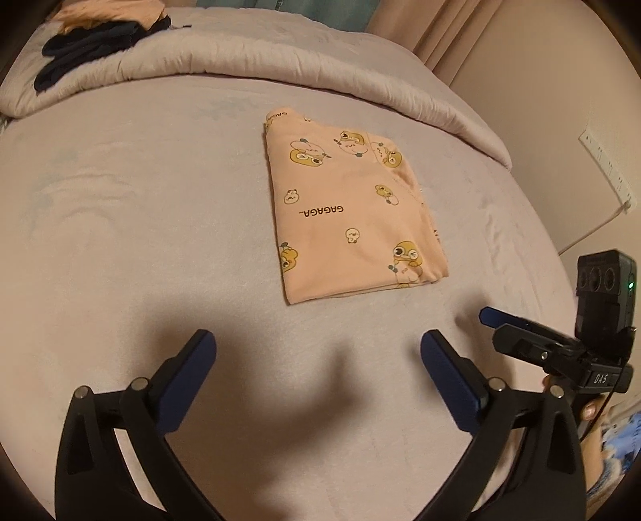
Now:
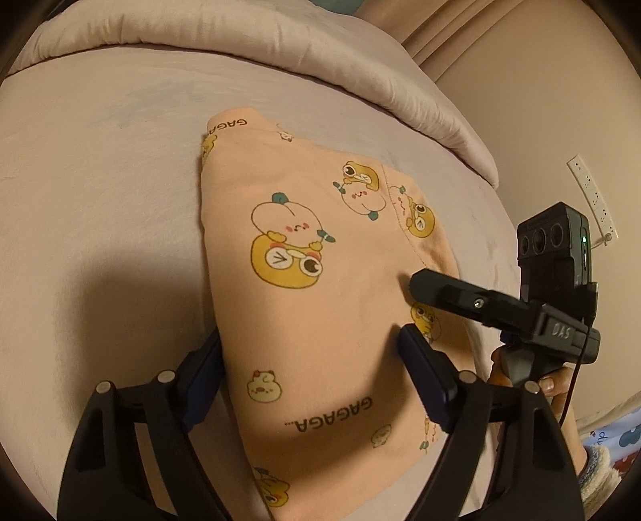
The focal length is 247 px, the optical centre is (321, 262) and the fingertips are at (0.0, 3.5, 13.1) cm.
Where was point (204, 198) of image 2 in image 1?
[268, 144]
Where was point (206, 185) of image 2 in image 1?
[269, 138]
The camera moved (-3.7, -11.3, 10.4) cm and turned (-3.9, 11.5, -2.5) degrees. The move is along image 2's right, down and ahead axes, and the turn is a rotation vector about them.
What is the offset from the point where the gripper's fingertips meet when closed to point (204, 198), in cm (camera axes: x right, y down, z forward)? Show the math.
Same point in image 1: (268, 144)
Lens distortion: too large to triangulate
Depth by eye ≈ 11.1 cm
Right of the camera ≈ -5.9 cm
Down from the camera ≈ -3.2 cm
From the fingertips = (right, down, depth) - fingertips = (-5.9, -3.2, 11.1) - (0.0, 3.5, 13.1) = (-5.9, -6.7, -2.0) cm
Is that point where the fingertips would close? no
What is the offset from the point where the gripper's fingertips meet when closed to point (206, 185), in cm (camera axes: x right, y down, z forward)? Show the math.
Same point in image 1: (269, 138)
Lens distortion: too large to triangulate
Depth by eye ≈ 11.1 cm
Right of the camera ≈ -5.8 cm
Down from the camera ≈ -3.9 cm
From the fingertips = (right, down, depth) - fingertips = (-5.8, -3.9, 11.1) - (0.0, 3.5, 13.1) = (-5.8, -7.4, -2.0) cm
Is that point where the fingertips would close? no
